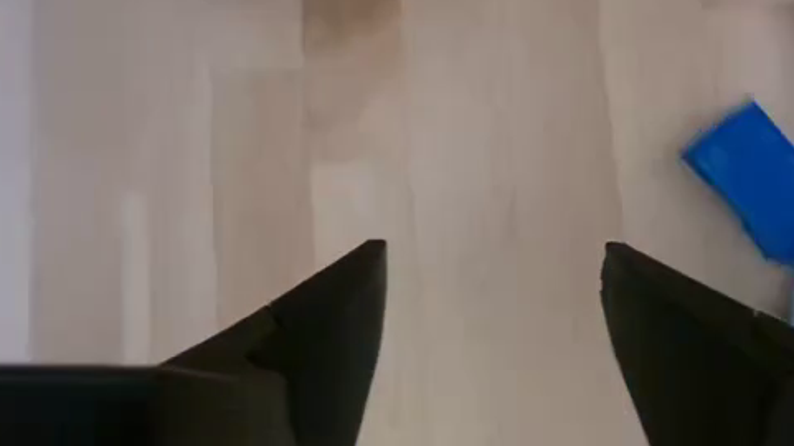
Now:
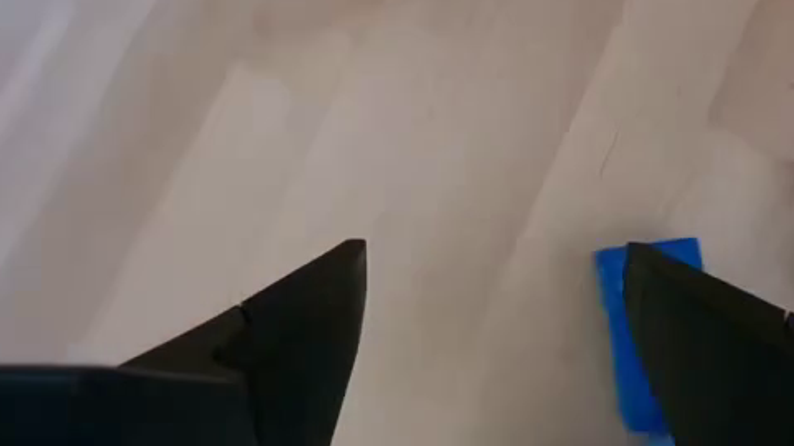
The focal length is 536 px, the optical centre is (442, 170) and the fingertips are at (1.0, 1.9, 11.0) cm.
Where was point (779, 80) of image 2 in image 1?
out of view
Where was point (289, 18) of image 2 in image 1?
[333, 108]
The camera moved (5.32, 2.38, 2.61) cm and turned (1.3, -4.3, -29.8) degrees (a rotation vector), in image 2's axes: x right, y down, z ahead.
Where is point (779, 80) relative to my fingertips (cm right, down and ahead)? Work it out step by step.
Same point in image 1: out of view, so can't triangulate
Depth by eye ≈ 20.8 cm
Right of the camera ≈ 13.3 cm
Down from the camera ≈ -3.6 cm
Offset = (right, down, depth) - fingertips = (13.3, -3.6, 20.8) - (1.0, 1.9, 11.0) = (12.3, -5.5, 9.8) cm
Between the fingers? no
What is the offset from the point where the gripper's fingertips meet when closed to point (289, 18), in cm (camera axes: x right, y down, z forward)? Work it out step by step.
Same point in image 1: (333, 108)
Lens distortion: small
With the camera's turn undone = (333, 108) rotated by (-1.3, 4.3, 29.8) degrees = (414, 85)
Shift in x = 414 - 289 = 125 px
Pixels from centre = 414 - 442 = -28 px
Depth = (focal length × move right - pixels from centre × move ahead) / shift = (536 × 5.32 - (-28) × 2.61) / 125 = (2851.52 - (-73.08)) / 125 = 2924.6 / 125 = 23.4 cm
Right of the camera = (x - centre x) × depth / focal length = (289 - 442) × 23.4 / 536 = -6.7 cm
Down from the camera = (y - centre y) × depth / focal length = (18 - 170) × 23.4 / 536 = -6.6 cm
Offset = (right, down, depth) - fingertips = (-6.7, -6.6, 23.4) - (1.0, 1.9, 11.0) = (-7.7, -8.5, 12.4) cm
Between the fingers? no
